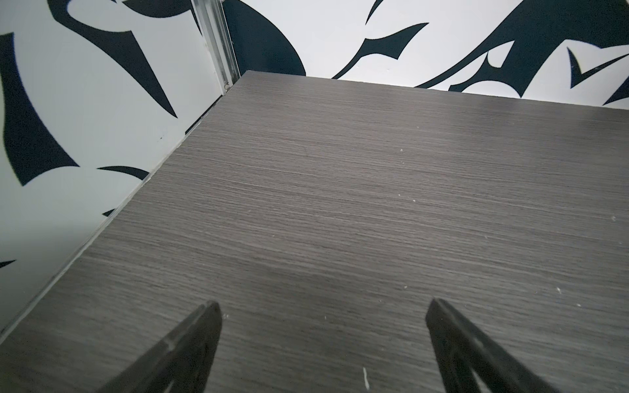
Q: Check whether the distance from the camera to pixel 93,327 is below 29 cm. Write 1 for yes and 0 for no.
A: 1
Q: I need to know if pixel 269,262 is closer than 30 cm to the camera. Write 1 for yes and 0 for no.
A: 1
Q: Guess how far pixel 576,224 is from the lens. (Unit: centimetres)
A: 20.6 cm
Q: pixel 164,227 further than 30 cm from cam
Write 1 for yes and 0 for no.
A: 0
Q: How far away from the viewer does pixel 382,166 sit in centimetres?
A: 25.5 cm
Q: From the camera, how far is pixel 368,336 in centimetres?
A: 14.9 cm
